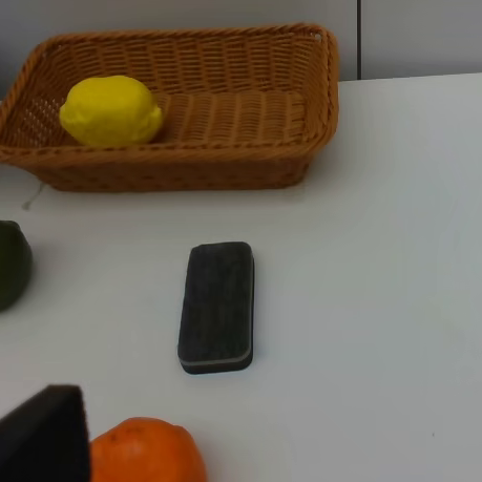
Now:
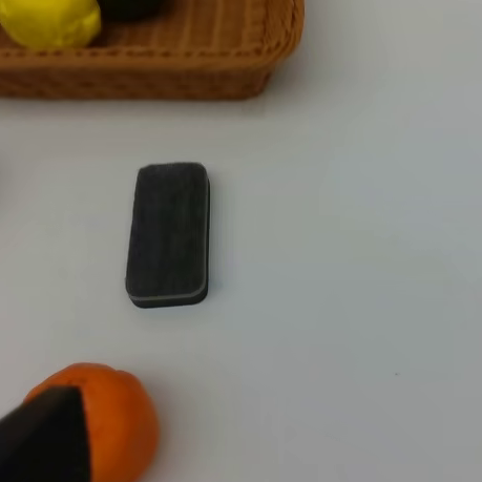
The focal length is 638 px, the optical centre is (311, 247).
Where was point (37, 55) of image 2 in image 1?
[105, 150]
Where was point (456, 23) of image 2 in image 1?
[477, 117]
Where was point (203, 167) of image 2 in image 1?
[248, 246]
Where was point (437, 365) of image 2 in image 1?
[474, 426]
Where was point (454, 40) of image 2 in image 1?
[476, 131]
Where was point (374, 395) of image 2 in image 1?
[414, 455]
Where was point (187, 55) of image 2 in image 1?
[236, 147]
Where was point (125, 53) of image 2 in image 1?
[182, 147]
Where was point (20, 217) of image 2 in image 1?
[83, 294]
